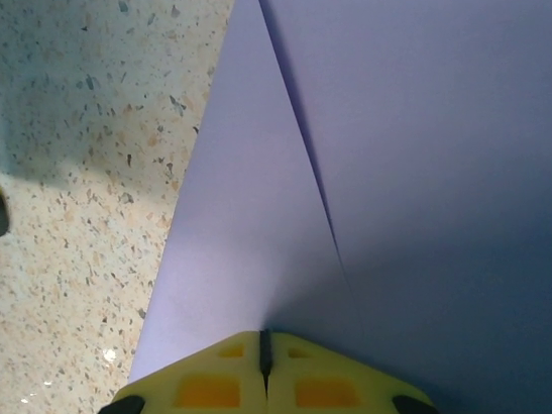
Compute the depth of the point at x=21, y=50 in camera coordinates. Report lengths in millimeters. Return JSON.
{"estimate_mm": 142}

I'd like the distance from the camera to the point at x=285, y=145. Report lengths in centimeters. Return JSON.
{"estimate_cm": 8}

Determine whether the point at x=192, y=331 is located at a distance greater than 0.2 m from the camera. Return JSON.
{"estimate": false}

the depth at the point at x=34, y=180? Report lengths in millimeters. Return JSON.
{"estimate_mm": 151}

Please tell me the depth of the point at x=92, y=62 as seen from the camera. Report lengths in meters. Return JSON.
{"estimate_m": 0.12}

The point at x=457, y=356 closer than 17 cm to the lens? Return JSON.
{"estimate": true}

